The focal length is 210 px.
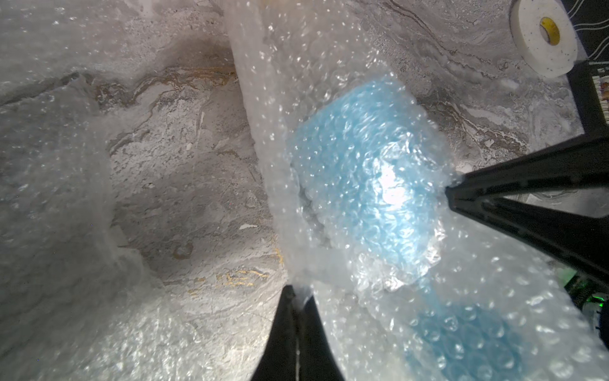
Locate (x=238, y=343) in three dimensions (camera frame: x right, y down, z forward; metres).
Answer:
(-0.049, 0.117, 0.166)

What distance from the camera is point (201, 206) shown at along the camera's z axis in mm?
172

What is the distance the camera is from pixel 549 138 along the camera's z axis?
29.5cm

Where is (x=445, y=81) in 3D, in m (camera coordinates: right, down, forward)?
(0.176, -0.115, 0.259)

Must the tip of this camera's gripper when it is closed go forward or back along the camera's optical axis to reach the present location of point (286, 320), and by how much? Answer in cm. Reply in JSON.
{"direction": "back", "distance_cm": 2.2}

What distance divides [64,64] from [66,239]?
12.3cm

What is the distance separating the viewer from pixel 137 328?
15.1 centimetres

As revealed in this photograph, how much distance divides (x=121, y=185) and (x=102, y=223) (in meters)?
0.027

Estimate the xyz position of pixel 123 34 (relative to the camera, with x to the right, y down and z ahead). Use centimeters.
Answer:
(-14.5, -11.3, 17.3)

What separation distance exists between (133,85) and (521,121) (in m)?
0.446

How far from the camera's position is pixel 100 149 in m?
0.159

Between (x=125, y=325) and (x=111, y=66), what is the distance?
0.600 feet

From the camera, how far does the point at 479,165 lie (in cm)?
25.4

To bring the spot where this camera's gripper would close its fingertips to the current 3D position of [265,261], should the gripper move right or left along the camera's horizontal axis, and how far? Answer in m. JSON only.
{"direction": "left", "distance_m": 0.030}

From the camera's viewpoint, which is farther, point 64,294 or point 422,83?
point 422,83

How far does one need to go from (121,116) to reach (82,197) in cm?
6.2

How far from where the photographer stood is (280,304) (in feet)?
0.270

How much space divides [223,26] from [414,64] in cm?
21.1

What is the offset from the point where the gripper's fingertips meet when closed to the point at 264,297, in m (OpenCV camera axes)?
(-0.030, 0.038, 0.080)

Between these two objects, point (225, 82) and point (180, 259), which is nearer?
point (180, 259)

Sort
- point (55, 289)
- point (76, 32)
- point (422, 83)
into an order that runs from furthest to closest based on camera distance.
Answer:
point (422, 83) → point (76, 32) → point (55, 289)

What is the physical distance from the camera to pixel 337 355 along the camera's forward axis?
0.137 metres

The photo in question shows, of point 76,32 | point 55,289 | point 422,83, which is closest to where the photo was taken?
point 55,289

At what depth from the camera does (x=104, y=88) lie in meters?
0.165

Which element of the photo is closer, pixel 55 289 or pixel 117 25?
pixel 55 289

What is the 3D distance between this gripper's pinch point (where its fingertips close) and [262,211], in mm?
98

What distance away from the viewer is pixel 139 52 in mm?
175
